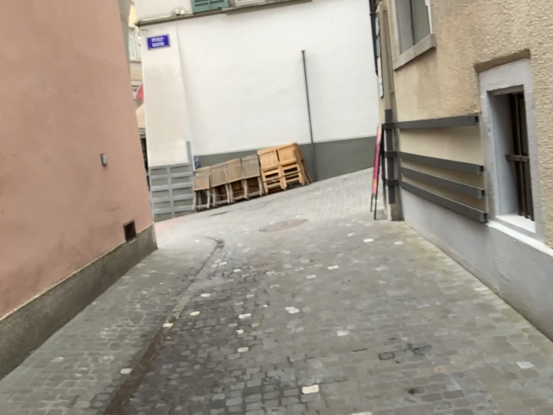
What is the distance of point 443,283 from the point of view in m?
4.94

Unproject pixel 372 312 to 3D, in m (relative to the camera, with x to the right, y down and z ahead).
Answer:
(0.71, 0.77, 4.54)

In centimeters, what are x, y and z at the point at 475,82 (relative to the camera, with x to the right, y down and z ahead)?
(144, -91, 445)

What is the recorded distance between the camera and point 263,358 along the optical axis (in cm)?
401

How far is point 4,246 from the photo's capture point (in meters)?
4.45

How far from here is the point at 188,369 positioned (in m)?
4.01

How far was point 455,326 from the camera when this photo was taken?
3.97 m

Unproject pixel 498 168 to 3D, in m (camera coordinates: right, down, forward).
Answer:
(1.56, -0.27, 4.32)

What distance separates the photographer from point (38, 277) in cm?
490

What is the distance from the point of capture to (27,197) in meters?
4.91

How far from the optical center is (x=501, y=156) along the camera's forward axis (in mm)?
4288

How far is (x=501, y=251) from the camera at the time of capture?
4.12 metres
